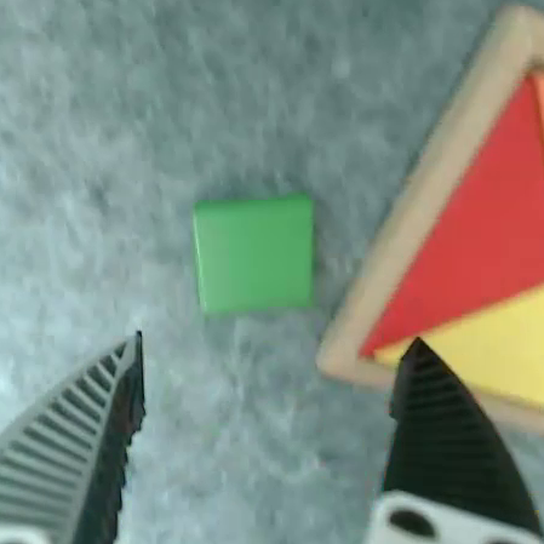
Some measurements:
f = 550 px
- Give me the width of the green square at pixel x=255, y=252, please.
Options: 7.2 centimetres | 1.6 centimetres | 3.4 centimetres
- 3.4 centimetres
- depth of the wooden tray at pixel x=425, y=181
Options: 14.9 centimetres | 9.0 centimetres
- 14.9 centimetres
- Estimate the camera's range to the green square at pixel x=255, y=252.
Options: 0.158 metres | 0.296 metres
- 0.158 metres
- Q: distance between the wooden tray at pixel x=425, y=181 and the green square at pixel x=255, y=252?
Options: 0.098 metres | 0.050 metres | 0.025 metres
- 0.050 metres
